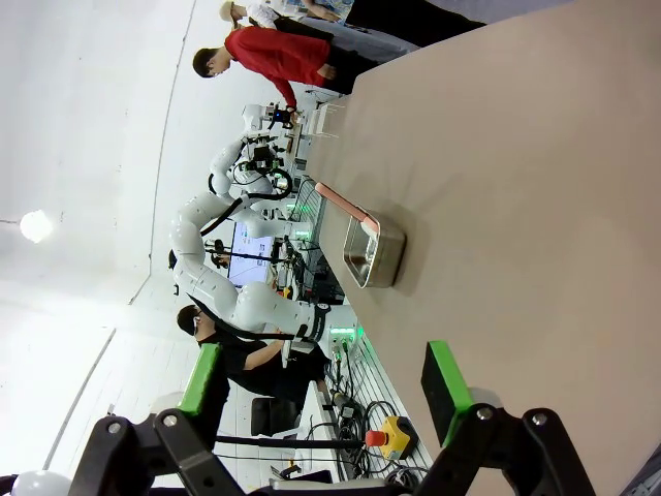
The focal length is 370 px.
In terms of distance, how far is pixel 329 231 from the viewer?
1.18 meters

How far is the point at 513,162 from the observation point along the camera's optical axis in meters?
0.40

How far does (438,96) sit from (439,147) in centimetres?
10.3

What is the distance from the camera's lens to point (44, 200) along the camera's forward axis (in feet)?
10.82

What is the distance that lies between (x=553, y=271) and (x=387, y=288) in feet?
1.29

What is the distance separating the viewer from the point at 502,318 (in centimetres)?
38.6

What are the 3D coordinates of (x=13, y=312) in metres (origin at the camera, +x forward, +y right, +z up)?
(2.959, -3.429, -0.612)

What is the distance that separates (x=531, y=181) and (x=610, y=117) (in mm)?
123

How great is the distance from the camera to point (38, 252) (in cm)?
346.0

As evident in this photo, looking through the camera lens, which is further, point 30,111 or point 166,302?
point 166,302

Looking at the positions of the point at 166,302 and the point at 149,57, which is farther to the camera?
the point at 166,302

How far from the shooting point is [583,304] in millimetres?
281

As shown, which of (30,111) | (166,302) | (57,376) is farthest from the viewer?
(166,302)

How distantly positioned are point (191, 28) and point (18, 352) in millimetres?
3606

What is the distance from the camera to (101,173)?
339.5cm

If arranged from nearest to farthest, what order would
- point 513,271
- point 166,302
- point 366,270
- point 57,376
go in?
point 513,271 < point 366,270 < point 57,376 < point 166,302

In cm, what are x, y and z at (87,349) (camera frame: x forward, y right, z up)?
(303.1, -238.3, -91.6)

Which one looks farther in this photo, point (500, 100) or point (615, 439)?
point (500, 100)

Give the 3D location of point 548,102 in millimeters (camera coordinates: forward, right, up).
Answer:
(341, 240, 169)

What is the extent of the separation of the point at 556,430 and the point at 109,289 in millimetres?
4802

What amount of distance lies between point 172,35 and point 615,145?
13.218ft

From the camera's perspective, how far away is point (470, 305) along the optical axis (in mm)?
450

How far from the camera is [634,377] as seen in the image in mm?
212
